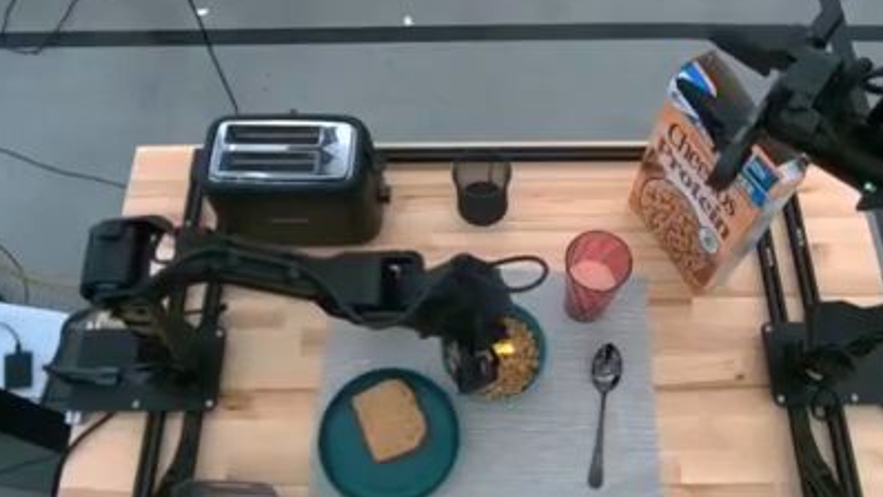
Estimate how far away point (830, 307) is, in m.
0.911
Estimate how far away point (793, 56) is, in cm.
62.1
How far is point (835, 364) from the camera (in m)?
0.919
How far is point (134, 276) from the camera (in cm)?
68.7
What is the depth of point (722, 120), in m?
0.616
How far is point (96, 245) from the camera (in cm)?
68.2
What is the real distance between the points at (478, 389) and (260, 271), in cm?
30.3
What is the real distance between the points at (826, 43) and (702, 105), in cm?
11.6
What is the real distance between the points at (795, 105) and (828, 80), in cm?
3.3
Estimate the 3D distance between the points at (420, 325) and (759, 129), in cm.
42.5
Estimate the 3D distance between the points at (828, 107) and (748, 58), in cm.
10.0
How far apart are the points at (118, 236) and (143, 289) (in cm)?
6.3
